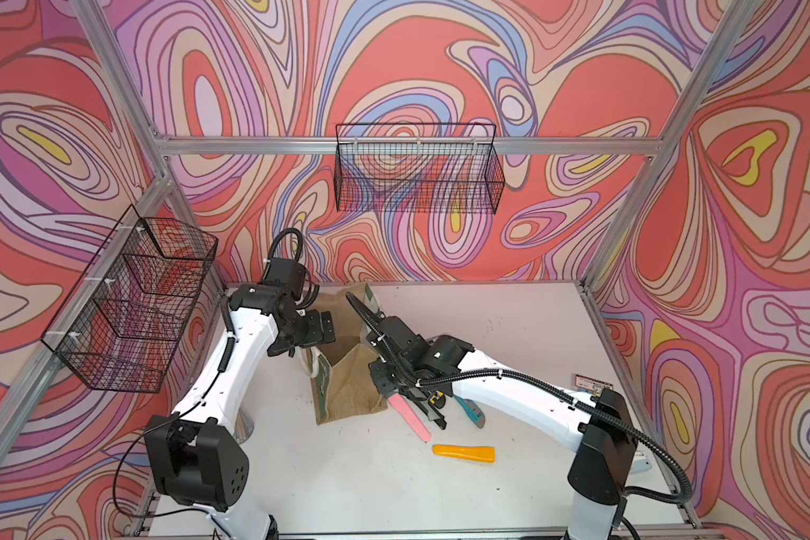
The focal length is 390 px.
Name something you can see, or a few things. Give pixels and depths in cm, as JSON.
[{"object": "pink utility knife", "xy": [399, 403], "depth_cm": 95.9}, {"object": "orange utility knife", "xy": [470, 453], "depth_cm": 87.4}]
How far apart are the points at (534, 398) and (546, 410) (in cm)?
2.1
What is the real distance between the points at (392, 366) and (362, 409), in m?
0.34
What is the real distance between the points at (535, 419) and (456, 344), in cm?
15.0
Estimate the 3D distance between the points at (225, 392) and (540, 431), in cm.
40.8
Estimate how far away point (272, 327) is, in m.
0.56
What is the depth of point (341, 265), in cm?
121.2
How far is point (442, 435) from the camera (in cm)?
91.9
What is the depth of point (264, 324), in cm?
54.6
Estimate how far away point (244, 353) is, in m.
0.51
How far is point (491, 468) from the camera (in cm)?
86.8
